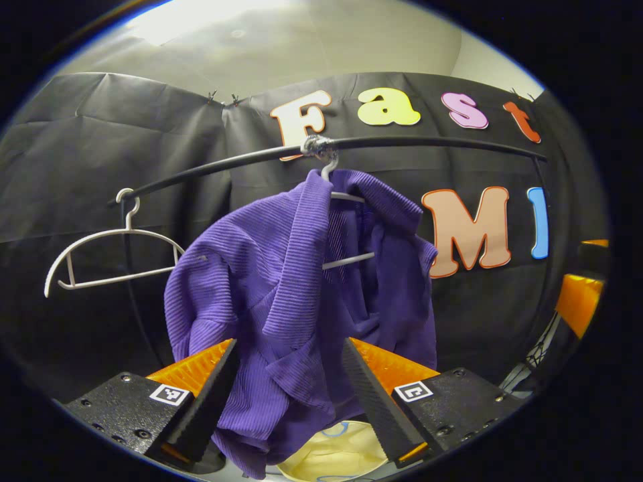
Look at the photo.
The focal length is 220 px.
Can you tell how far the black rail at 429,143 is from the camera? Give it in cm.
=> 24.1 centimetres, roughly.
Relative to the camera, is the point at 467,193 nearer than the point at 247,120? (yes/no)
=> yes
please estimate depth for the point at 136,154
Give it in cm.
=> The depth is 40.1 centimetres.
Estimate the distance between the camera and the point at 199,306. Give it in cm.
=> 14.9 centimetres or so.
